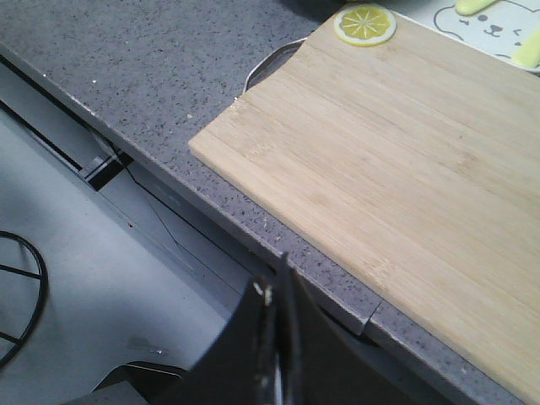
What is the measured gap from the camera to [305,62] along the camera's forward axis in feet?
1.262

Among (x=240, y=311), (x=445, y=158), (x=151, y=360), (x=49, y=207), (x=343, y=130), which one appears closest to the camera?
(x=240, y=311)

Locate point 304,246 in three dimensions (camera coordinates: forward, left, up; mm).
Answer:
(310, -27, -40)

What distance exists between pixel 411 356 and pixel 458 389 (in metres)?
0.031

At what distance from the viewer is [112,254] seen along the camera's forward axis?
4.046ft

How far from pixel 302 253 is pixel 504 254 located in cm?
13.5

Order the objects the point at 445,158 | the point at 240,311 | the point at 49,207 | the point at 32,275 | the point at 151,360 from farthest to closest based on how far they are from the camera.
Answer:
the point at 49,207, the point at 32,275, the point at 151,360, the point at 445,158, the point at 240,311

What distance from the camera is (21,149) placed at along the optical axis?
4.778ft

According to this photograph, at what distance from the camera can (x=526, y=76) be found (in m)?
0.356

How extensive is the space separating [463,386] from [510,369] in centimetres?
2.9

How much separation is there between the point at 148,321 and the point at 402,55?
99.6 centimetres

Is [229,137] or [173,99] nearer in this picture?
[229,137]

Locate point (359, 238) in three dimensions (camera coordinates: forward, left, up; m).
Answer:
(0.293, -0.065, -0.032)

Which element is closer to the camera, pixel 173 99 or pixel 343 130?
pixel 343 130

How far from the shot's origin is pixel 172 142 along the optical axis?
1.212ft

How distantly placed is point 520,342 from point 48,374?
1171mm

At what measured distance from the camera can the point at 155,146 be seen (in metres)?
0.368

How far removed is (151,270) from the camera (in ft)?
3.930

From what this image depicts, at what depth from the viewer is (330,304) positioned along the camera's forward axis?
296mm

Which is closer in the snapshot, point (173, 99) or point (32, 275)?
point (173, 99)

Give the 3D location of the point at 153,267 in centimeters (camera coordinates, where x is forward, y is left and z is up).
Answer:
(120.1, 32.9, -21.7)

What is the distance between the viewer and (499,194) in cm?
30.1

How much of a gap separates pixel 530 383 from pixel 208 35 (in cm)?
40.0
